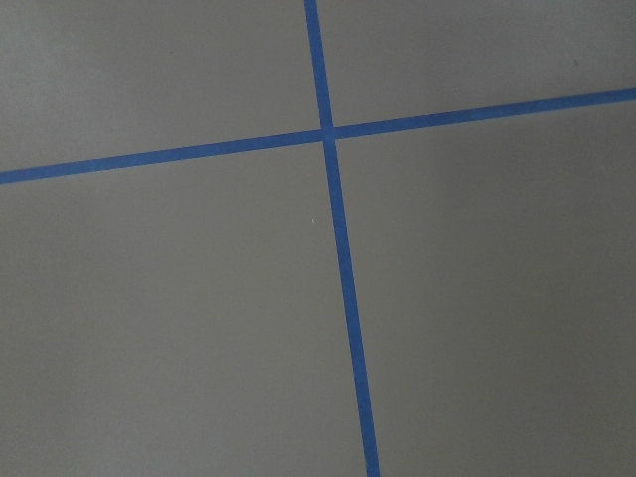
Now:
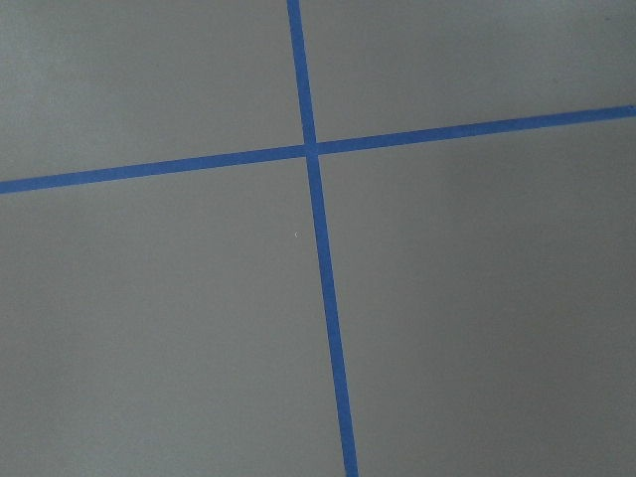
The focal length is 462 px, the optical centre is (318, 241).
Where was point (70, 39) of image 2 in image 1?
[83, 26]
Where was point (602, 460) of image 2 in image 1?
[631, 449]
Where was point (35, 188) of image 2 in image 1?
[49, 176]
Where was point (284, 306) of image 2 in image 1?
[302, 293]
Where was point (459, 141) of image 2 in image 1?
[478, 124]
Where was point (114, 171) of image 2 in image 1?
[129, 158]
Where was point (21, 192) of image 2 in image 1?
[35, 180]
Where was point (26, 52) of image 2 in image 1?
[39, 40]
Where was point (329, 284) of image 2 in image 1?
[347, 270]
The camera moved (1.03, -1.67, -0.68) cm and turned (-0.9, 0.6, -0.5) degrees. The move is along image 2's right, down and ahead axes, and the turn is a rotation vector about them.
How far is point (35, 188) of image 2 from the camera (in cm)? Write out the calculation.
In image 1: (49, 176)
Lens distortion: small
With the camera's turn undone = (49, 176) rotated by (0.9, -0.6, 0.5) degrees = (42, 166)
Disparity in y = 166 − 188 = -22 px
Pixels from centre = 166 − 241 = -75 px
Depth = (focal length × move down − pixels from centre × move ahead) ÷ disparity = (462 × (-1.67) − (-75) × (-0.68)) ÷ (-22) = (-771.54 − 51) ÷ (-22) = -822.54 ÷ (-22) = 37.4 cm
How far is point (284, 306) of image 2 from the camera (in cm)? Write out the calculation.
In image 1: (302, 293)
Lens distortion: small
With the camera's turn undone = (302, 293) rotated by (0.9, -0.6, 0.5) degrees = (297, 286)
Disparity in y = 286 − 306 = -20 px
Pixels from centre = 286 − 241 = 45 px
Depth = (focal length × move down − pixels from centre × move ahead) ÷ disparity = (462 × (-1.67) − 45 × (-0.68)) ÷ (-20) = (-771.54 − (-30.6)) ÷ (-20) = -740.94 ÷ (-20) = 37.0 cm
